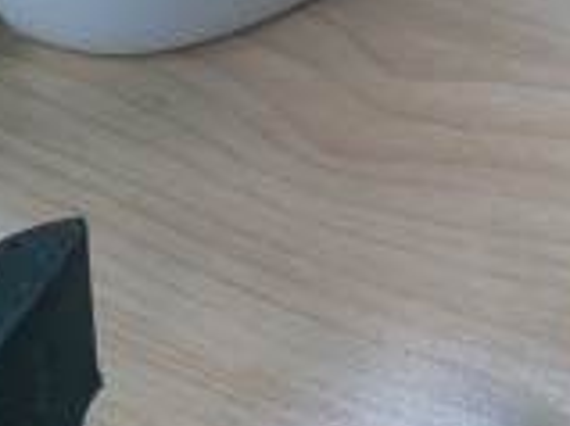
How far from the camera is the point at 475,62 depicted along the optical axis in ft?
0.546

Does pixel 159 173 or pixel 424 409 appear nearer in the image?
pixel 424 409

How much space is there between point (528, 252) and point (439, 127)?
0.108ft

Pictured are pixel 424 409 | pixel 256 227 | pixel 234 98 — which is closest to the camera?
pixel 424 409

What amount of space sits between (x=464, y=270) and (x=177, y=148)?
6.1cm

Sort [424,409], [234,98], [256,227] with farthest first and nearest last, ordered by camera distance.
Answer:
[234,98], [256,227], [424,409]

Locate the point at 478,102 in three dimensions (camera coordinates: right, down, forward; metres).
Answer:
(0.039, -0.023, 0.159)

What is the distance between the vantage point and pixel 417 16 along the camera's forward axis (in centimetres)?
17.6

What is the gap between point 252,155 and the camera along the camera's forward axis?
0.508 feet

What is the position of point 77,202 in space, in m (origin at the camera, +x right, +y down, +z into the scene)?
(-0.040, -0.002, 0.151)

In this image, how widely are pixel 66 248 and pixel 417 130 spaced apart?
0.087 m

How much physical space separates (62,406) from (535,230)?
9.0cm

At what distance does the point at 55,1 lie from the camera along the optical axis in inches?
6.17

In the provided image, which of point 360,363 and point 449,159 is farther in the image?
point 449,159

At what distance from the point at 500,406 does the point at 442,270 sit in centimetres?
2.6

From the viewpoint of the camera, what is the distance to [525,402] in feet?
0.397

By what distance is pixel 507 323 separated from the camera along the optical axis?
129mm

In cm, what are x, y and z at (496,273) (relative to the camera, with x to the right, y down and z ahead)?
(3.7, 1.1, 13.5)

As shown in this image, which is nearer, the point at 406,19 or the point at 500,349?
the point at 500,349

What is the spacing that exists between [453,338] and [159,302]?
51 millimetres

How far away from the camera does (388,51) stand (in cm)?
17.0

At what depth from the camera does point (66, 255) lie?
0.289ft

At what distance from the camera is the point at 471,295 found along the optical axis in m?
0.133
